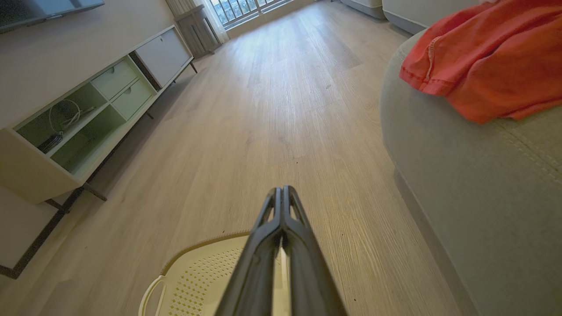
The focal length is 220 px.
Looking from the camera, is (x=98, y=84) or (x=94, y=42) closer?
(x=98, y=84)

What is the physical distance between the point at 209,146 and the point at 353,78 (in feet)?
2.73

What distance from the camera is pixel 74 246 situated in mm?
992

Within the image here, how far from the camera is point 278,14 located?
3403 millimetres

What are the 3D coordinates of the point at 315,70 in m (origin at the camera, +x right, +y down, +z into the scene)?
(0.226, -0.559, 1.376)

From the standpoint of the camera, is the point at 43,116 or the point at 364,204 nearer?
the point at 364,204

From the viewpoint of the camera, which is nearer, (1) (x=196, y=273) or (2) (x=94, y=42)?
(1) (x=196, y=273)

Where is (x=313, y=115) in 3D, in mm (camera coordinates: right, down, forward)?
(153, -199, 1011)

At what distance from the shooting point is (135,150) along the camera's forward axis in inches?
61.27

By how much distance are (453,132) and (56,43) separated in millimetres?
2222

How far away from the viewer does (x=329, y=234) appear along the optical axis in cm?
56.7

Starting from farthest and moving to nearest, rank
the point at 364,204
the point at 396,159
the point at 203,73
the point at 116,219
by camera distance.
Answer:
the point at 203,73 → the point at 116,219 → the point at 364,204 → the point at 396,159

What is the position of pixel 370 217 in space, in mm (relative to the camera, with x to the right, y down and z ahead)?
(232, 151, 558)

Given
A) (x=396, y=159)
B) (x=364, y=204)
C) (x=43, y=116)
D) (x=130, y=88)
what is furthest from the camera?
(x=130, y=88)

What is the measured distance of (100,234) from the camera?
3.203ft

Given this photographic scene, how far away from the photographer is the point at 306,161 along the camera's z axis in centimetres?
80.2

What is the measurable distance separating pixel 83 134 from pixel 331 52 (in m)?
1.77

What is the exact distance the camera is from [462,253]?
27.7 centimetres

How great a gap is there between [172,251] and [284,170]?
474 millimetres

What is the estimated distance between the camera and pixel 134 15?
2234 mm

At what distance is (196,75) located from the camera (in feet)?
8.31

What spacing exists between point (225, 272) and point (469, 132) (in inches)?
21.76

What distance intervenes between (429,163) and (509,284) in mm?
162
